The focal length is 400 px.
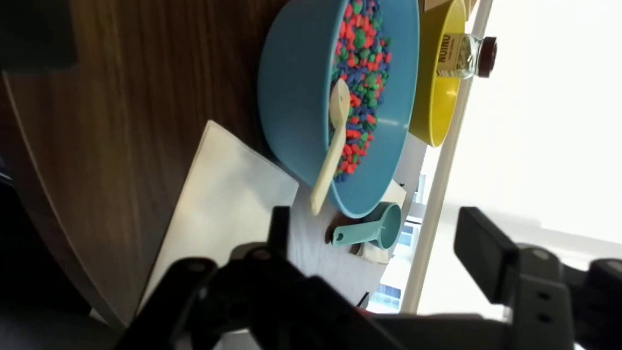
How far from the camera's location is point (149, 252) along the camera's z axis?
202 millimetres

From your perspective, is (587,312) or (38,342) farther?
(38,342)

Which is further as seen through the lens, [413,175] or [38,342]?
[38,342]

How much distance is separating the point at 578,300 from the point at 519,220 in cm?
101.9

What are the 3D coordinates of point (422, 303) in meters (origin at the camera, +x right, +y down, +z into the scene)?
(0.290, 0.335, 1.032)

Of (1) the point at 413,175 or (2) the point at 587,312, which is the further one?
(1) the point at 413,175

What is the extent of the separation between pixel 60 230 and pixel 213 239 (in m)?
0.096

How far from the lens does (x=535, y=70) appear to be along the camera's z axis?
1.101m

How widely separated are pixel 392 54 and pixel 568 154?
89.9 cm

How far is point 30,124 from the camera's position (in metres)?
0.142

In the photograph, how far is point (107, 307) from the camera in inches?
7.35

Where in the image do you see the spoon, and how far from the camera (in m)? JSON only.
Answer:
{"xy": [337, 141], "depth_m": 0.215}

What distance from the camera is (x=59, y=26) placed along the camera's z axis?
5.63 inches

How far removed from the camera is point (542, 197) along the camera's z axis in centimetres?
101.7

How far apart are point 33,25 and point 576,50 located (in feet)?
4.146

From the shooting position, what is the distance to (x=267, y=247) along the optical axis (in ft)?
0.402

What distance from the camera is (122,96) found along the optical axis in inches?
6.78

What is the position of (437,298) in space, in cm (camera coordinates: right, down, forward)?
(32.5, 31.9, 102.5)
